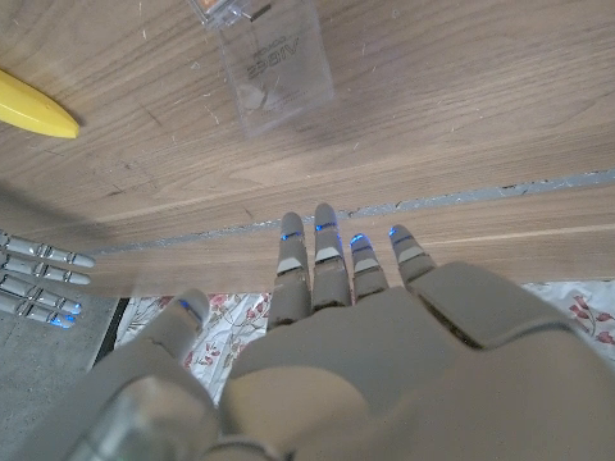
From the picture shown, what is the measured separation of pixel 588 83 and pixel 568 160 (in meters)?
0.079

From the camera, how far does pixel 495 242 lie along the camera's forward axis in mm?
387

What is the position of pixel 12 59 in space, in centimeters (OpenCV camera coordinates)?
(-23.9, -12.8, 24.3)

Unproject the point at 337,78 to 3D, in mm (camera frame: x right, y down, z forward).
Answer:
(23, -106, 220)

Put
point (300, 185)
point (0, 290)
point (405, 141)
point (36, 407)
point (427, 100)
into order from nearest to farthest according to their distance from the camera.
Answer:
1. point (427, 100)
2. point (405, 141)
3. point (300, 185)
4. point (0, 290)
5. point (36, 407)

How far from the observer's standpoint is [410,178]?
0.987 feet

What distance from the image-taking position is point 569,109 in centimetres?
21.7

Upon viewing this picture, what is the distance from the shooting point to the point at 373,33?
19.1 centimetres

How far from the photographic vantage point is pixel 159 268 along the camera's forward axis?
0.626 meters

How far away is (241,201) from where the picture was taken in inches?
14.81

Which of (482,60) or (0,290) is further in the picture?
(0,290)

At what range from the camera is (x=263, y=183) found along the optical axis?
338 millimetres

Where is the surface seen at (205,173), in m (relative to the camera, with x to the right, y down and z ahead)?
(-0.116, -0.060, 0.335)

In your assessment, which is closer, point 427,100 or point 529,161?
point 427,100

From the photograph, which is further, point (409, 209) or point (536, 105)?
point (409, 209)

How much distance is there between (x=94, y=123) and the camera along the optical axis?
292 mm

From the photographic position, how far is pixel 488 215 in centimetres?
33.7

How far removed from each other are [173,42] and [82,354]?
966 millimetres

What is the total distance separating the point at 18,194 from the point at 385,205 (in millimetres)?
517

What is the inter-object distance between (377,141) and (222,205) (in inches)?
8.75

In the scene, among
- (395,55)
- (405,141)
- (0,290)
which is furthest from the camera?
(0,290)

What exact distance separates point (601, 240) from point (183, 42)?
19.73 inches

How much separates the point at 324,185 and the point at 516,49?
0.193m
